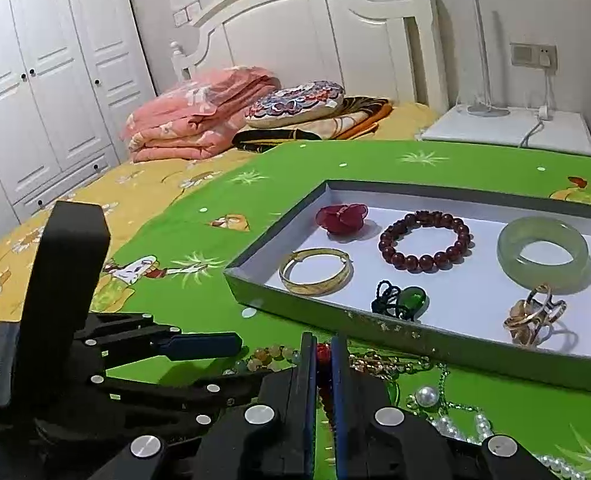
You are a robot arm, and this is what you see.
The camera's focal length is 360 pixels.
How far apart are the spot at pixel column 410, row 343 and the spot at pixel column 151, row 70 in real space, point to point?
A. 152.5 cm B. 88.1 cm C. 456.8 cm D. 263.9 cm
D.
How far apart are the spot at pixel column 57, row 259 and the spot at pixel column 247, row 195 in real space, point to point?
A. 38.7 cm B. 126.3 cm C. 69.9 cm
A.
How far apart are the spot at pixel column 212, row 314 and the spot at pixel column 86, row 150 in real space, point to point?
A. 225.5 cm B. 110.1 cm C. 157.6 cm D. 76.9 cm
A.
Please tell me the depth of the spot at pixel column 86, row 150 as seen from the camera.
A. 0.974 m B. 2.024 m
B.
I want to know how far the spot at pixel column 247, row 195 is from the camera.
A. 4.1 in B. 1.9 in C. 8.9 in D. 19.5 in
D.
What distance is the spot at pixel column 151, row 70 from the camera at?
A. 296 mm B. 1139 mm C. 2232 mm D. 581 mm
C.
